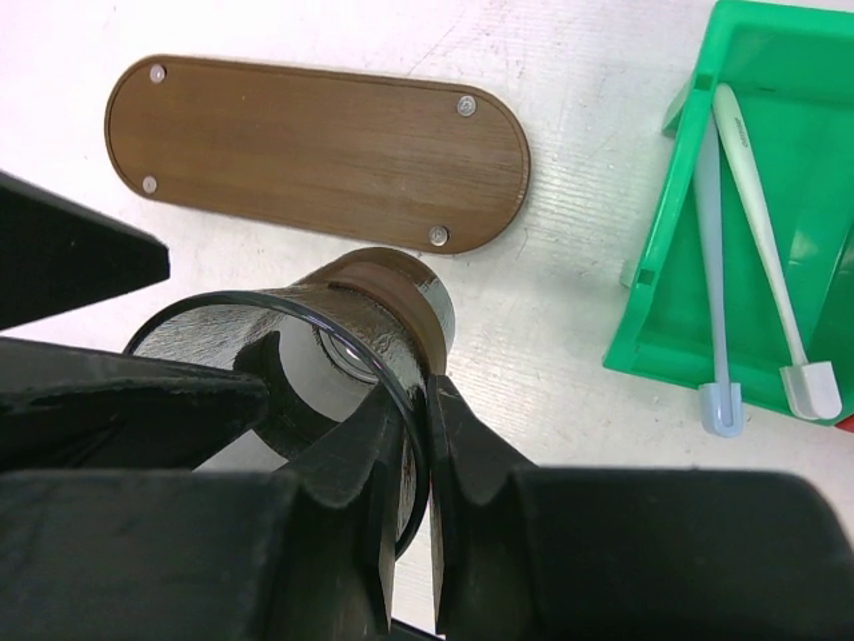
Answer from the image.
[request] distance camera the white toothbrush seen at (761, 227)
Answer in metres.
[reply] 0.268
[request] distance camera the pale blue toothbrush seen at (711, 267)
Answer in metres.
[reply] 0.274
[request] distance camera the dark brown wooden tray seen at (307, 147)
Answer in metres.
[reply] 0.338
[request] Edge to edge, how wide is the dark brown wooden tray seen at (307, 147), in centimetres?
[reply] 9.9
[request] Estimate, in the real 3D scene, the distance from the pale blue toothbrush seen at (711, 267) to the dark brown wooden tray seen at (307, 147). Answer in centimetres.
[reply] 25.0
